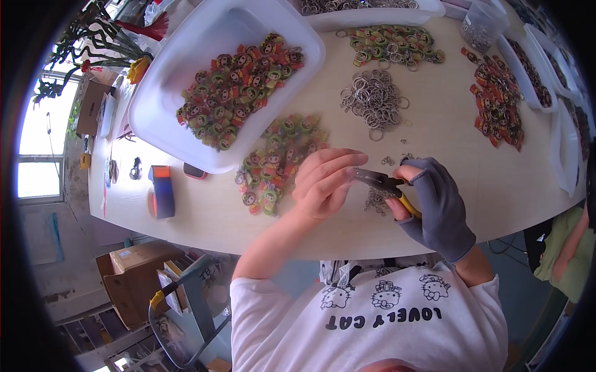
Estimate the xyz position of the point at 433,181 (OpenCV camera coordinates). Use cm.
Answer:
(12.4, -0.4, 16.6)

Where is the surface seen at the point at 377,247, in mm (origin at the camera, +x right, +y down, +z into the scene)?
(120, 115, 322)

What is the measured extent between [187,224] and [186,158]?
0.707ft

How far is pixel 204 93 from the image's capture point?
11.62 inches

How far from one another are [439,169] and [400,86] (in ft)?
0.673

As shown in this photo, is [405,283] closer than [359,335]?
No

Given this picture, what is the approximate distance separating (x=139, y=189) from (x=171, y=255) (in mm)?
725

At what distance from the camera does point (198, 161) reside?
319 mm

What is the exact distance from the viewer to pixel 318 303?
0.794 feet

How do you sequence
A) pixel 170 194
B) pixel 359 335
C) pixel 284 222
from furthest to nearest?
pixel 170 194, pixel 284 222, pixel 359 335

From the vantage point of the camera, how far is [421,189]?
0.531 feet

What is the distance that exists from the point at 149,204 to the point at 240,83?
1.455 feet

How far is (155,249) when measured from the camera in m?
0.999

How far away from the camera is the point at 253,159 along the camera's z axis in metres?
0.349

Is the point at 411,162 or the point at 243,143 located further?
the point at 243,143

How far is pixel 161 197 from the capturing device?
0.402m

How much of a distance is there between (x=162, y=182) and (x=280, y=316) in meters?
0.450

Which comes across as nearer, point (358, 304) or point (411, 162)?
point (411, 162)

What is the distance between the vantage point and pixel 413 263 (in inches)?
13.68

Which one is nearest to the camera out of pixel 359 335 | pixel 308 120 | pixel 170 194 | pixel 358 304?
pixel 359 335

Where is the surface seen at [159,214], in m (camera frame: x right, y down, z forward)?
(-0.427, 0.083, 0.406)

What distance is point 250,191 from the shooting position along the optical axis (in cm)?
36.4

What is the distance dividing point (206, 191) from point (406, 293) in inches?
17.36
